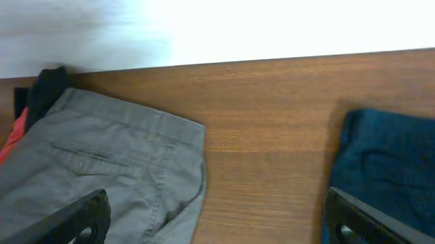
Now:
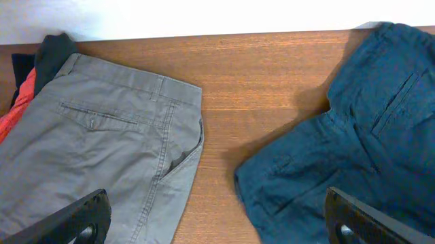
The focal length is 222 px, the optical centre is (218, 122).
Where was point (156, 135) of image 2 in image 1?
[151, 180]
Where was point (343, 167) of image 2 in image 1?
hidden
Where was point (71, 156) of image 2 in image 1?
[54, 205]
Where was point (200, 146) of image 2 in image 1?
[201, 196]
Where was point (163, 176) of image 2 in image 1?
[155, 232]
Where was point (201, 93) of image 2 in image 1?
[204, 132]
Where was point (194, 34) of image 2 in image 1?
[199, 63]
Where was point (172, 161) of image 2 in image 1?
[168, 213]
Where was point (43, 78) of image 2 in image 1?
[34, 116]
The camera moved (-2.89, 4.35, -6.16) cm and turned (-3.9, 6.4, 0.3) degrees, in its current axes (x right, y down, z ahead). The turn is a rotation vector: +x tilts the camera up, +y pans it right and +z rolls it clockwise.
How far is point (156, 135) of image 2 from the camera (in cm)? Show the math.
In image 1: (151, 180)
Lens distortion: small
Without the rotation = (151, 180) rotated by (3.9, -6.4, -0.3) degrees = (124, 167)
Shift in x = 124 - 156 = -32 px
Pixels from centre = 124 - 218 = -94 px
Depth = (focal length · move right - pixels from centre · move ahead) / shift = (222 · (-2.89) - (-94) · (-6.16)) / (-32) = (-641.58 - 579.04) / (-32) = -1220.62 / (-32) = 38.1 cm
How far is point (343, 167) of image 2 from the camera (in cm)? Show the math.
In image 1: hidden, so can't triangulate
Depth by eye ≈ 36.9 cm
